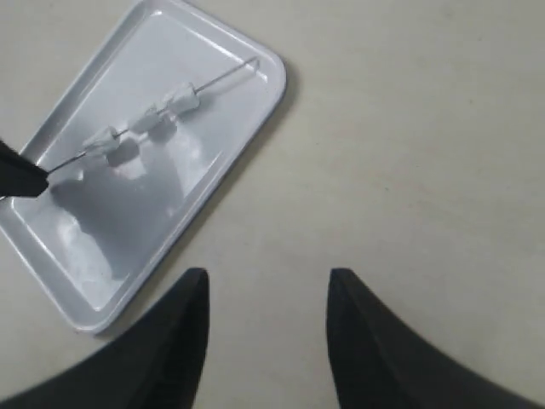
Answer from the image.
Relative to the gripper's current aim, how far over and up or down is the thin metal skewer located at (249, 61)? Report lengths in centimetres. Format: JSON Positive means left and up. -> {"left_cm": 1.5, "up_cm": 4.7}
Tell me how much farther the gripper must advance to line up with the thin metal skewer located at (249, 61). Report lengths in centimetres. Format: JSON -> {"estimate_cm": 26.8}
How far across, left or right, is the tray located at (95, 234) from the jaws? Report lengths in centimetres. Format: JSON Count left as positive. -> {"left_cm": 14.8}
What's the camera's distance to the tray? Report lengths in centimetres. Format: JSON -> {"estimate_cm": 36.3}
